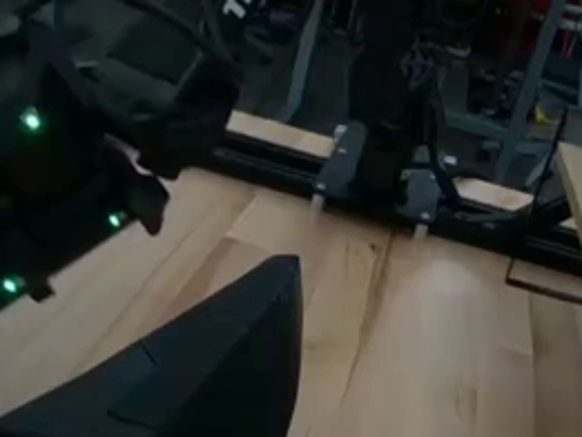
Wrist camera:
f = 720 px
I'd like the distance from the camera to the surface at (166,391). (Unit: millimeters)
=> 69 millimeters
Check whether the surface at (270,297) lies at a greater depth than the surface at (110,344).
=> No
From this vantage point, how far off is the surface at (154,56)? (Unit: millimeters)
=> 386 millimeters
